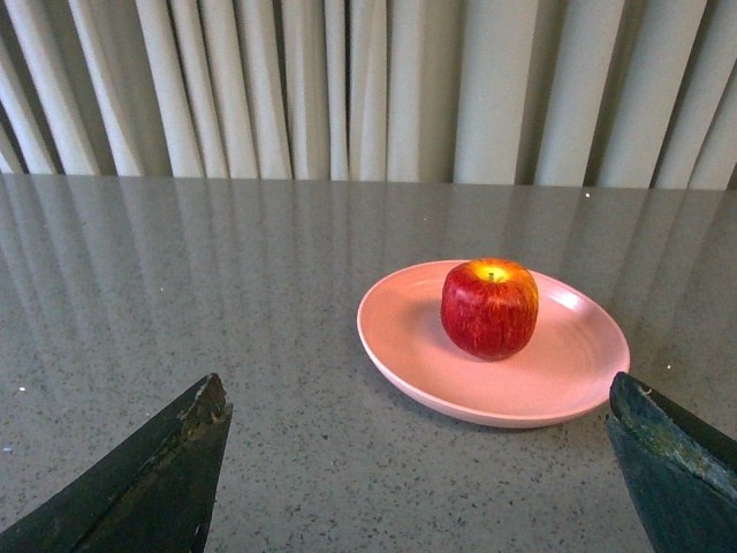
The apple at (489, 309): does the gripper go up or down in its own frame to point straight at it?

Move down.

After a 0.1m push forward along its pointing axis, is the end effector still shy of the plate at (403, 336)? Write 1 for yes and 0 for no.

1

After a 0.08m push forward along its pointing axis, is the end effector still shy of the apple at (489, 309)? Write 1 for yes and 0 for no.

1

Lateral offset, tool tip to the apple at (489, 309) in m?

It's 0.071m right.

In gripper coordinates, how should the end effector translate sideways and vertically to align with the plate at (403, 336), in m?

Shift 0.019m right and 0.147m down.

